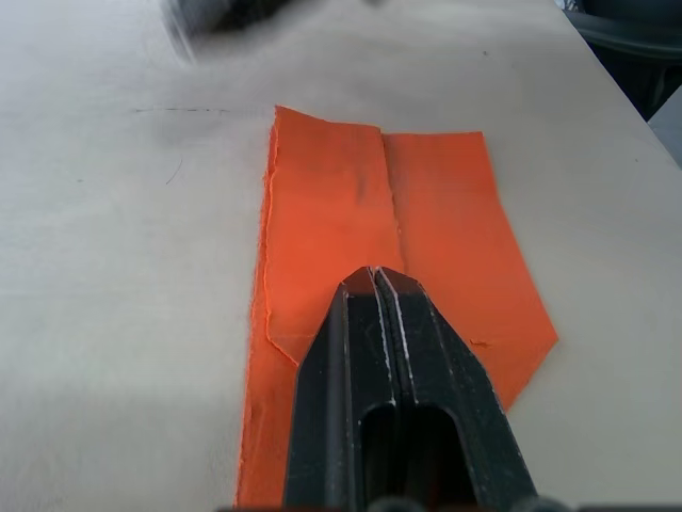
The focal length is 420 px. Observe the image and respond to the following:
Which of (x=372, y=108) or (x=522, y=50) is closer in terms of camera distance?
(x=372, y=108)

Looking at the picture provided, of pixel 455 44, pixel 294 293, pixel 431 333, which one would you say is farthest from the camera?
pixel 455 44

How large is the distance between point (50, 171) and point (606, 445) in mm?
167

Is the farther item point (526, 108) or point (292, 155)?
point (526, 108)

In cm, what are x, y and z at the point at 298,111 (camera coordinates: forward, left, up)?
(15.3, 1.5, 5.2)

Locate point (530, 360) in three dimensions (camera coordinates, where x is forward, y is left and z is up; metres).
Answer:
(0.098, -0.044, -0.025)

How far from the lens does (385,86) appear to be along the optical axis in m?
0.170

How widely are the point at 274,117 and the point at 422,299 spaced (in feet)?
0.337

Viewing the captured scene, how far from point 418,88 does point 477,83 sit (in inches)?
1.11

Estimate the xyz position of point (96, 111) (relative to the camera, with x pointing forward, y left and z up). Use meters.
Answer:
(0.148, 0.088, 0.051)

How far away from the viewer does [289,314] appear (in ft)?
0.318

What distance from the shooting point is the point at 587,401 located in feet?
0.312

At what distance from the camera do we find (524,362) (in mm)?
97

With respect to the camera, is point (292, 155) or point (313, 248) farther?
point (292, 155)

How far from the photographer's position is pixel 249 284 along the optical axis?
10.7cm

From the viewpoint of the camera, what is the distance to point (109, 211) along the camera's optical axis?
0.120m

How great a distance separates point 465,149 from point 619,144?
2.69 inches

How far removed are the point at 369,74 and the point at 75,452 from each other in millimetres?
162

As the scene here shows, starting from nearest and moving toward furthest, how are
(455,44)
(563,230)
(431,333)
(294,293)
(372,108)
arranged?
(431,333) → (294,293) → (563,230) → (372,108) → (455,44)

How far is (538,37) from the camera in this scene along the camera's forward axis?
0.213m

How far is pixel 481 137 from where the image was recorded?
5.92 inches

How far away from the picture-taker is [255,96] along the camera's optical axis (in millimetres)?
157

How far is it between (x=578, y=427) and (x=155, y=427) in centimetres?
9.1
